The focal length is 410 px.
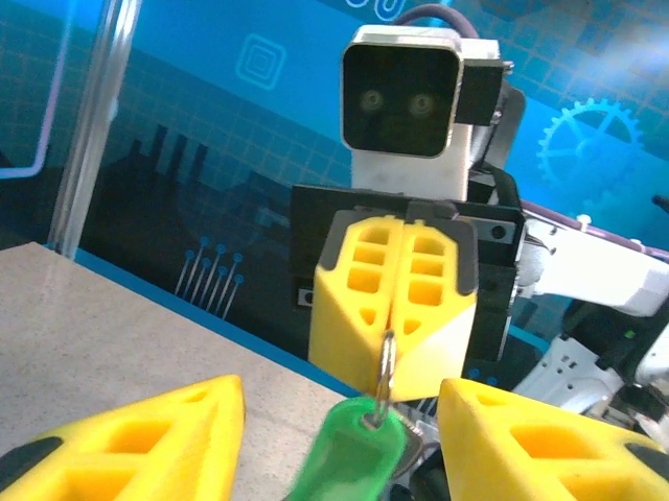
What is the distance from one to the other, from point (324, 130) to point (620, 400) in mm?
556

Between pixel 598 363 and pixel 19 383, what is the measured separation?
25.94 inches

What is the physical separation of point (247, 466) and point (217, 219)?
43.3 cm

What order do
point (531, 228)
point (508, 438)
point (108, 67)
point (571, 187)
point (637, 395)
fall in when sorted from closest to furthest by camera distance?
point (508, 438)
point (531, 228)
point (637, 395)
point (571, 187)
point (108, 67)

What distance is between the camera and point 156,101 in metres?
0.737

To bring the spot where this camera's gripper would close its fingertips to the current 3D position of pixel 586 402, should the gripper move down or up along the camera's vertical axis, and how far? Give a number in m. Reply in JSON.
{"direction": "down", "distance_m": 0.122}

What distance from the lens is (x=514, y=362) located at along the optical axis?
0.753m

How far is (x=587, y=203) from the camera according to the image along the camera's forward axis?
0.662m

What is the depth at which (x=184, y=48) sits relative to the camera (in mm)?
706

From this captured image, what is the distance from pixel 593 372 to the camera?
1.345ft

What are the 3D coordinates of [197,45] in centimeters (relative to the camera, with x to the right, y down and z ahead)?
(-23.8, -35.5, 70.0)

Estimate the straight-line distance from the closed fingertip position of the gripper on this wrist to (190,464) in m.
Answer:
0.038

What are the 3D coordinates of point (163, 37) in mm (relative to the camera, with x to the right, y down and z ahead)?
(-299, -373, 706)

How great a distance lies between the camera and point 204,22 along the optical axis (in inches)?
27.14

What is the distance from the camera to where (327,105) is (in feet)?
2.265

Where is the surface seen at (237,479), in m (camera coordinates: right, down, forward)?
(-0.119, 0.284, 0.498)

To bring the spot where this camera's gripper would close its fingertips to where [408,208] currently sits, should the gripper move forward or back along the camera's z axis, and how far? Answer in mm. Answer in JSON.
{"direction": "forward", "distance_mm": 70}

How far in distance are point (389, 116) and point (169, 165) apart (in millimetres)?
698

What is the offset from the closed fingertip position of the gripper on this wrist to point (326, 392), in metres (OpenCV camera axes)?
(-0.015, 0.224, 0.640)

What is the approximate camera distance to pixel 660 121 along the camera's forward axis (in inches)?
24.42

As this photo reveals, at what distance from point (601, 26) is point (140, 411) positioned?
2.547 feet

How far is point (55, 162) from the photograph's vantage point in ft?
2.401

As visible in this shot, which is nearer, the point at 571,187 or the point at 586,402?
the point at 586,402

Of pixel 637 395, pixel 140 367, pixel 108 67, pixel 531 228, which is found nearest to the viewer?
pixel 531 228

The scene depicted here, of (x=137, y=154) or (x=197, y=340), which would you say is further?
(x=137, y=154)

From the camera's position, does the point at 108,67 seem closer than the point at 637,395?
No

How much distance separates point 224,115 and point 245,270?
0.289m
